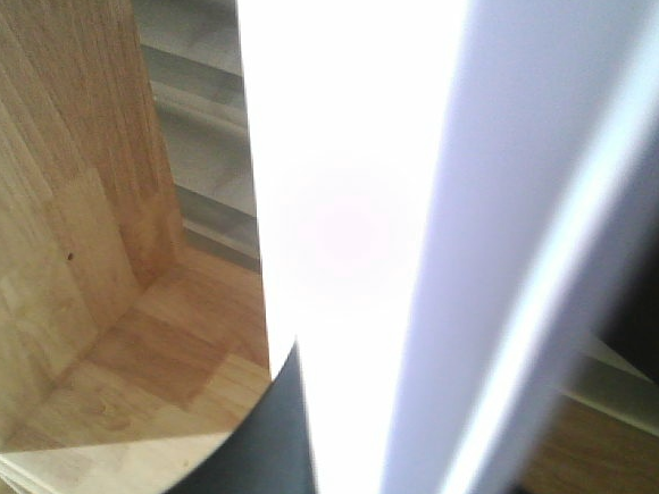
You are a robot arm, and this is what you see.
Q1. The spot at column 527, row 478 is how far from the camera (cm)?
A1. 50.0 centimetres

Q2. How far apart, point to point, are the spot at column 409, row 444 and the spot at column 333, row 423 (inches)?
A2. 1.2 inches

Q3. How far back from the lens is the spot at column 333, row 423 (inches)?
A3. 4.1 inches

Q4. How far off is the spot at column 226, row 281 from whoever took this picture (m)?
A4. 0.588 metres

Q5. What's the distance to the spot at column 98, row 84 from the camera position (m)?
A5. 0.417 metres

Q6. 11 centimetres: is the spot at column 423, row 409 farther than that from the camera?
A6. yep

